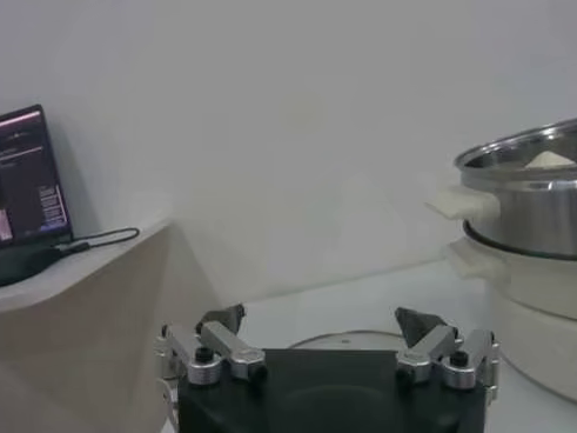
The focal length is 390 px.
<question>is the spot at pixel (287, 338) closer than 36 cm to the camera
(Y/N)</question>
<answer>N</answer>
<question>Taking 70 cm as the threshold, is the spot at pixel (503, 244) beyond it from the camera? (Y/N)</question>
<answer>N</answer>
<question>checking depth order, the spot at pixel (4, 392) or the spot at pixel (250, 202) nearer the camera?</question>
<answer>the spot at pixel (250, 202)</answer>
<question>The spot at pixel (100, 115) is how far from the camera?</question>
<answer>Roughly 72.3 cm from the viewpoint.</answer>
<question>Less than 30 cm from the camera: is that where the spot at pixel (188, 164) is? (Y/N)</question>
<answer>N</answer>
<question>I want to know how far the spot at pixel (180, 60) is from the camera.</question>
<answer>Its depth is about 68.5 cm.</answer>
